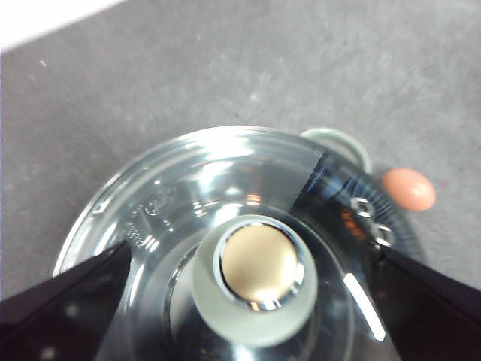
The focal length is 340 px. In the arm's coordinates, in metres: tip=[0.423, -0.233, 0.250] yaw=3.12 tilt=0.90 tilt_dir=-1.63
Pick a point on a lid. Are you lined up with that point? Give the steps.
Lid: at (189, 195)
Spot straight below the gripper: (242, 278)
Offset right in the image ≈ -0.042 m
Offset up in the image ≈ 0.090 m
Image right, in the arm's axes = (cos(yaw), sin(yaw)) = (cos(3.12), sin(3.12)) = (-1.000, 0.022)
Image up, in the arm's axes = (-sin(yaw), cos(yaw)) = (-0.022, -1.000)
Move = offset right · image right + offset up · image up = -0.042 · (-1.000, 0.022) + 0.090 · (-0.022, -1.000) = (0.040, -0.091) m
Target = tip + move = (0.423, -0.233) + (0.040, -0.091) = (0.463, -0.324) m
Length of the move = √(0.040² + (-0.091)²) = 0.099 m
Lined up (within 0.02 m)? 0.099 ≥ 0.02, so no
